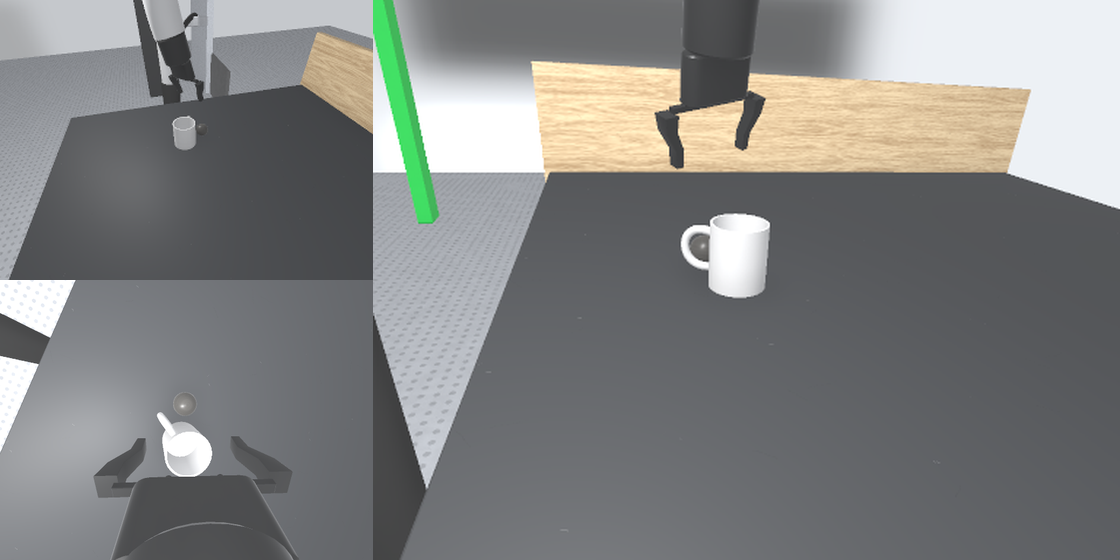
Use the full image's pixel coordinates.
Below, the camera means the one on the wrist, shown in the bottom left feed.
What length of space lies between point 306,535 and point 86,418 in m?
0.545

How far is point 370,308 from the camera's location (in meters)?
0.359

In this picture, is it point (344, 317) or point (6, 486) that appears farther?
point (344, 317)

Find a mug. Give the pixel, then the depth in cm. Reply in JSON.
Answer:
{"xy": [184, 448], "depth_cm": 33.5}

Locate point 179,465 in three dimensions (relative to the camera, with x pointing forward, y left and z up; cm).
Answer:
(29.4, 1.1, -7.6)

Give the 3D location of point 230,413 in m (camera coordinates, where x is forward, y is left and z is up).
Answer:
(0.344, -0.084, 0.014)

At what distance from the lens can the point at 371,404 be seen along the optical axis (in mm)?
400

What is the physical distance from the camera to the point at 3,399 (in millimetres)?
1044

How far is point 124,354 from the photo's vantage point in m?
0.291

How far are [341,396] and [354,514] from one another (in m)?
0.297

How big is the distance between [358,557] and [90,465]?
687 millimetres

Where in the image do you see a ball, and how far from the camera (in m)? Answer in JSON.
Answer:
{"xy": [185, 404], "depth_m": 0.283}

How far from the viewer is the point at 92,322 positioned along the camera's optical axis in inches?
10.78

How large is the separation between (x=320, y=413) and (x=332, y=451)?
96 mm

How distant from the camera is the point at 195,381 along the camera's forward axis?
1.053 feet

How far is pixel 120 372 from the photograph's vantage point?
0.295 m

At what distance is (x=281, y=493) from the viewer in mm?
398

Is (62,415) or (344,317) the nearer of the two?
(62,415)
